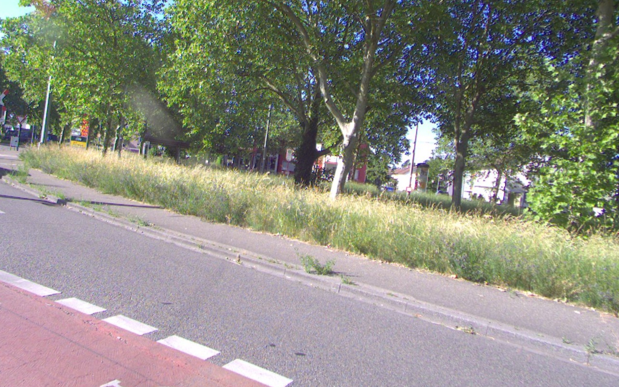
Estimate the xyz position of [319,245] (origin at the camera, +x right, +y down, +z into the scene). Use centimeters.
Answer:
(20, 105, 1002)

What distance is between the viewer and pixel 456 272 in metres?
8.51

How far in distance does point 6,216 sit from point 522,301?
9432 mm

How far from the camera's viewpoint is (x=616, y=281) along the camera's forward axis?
7.73m

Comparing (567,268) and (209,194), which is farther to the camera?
(209,194)

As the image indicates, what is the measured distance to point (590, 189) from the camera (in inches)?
492

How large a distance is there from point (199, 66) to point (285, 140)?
46.1m

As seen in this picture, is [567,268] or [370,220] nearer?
[567,268]

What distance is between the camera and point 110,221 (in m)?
10.5

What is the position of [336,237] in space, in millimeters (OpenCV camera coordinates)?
(540, 886, 10070)

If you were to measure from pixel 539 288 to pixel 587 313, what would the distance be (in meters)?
0.82

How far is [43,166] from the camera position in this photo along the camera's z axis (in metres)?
20.7

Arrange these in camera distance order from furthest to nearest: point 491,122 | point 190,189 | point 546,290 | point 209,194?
1. point 491,122
2. point 190,189
3. point 209,194
4. point 546,290

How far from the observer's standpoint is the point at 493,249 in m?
8.62

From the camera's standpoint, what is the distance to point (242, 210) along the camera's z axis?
1213 cm

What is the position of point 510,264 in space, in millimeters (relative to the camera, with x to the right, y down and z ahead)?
(3276, 1111, 8299)

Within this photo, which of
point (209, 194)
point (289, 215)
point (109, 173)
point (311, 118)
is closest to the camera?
point (289, 215)

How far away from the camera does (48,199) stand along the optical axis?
12.8 metres

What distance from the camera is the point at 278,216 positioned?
11121 millimetres

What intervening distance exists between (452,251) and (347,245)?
2072 mm

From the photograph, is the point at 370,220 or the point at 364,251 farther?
the point at 370,220

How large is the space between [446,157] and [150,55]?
34197 millimetres

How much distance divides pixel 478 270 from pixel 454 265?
1.30 feet
